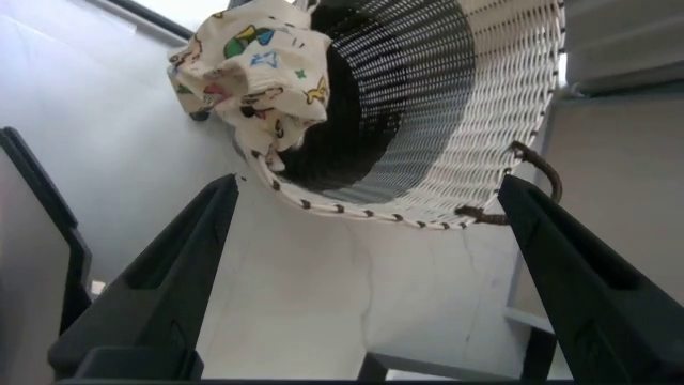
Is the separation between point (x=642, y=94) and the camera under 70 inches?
Yes.
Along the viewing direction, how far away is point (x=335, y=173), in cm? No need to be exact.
~79 centimetres.
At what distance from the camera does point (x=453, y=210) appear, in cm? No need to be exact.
~47 centimetres.
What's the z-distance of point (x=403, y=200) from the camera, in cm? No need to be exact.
~55 centimetres.
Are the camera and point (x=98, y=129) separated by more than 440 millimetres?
Yes.
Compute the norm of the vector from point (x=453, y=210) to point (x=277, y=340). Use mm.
~593 millimetres.
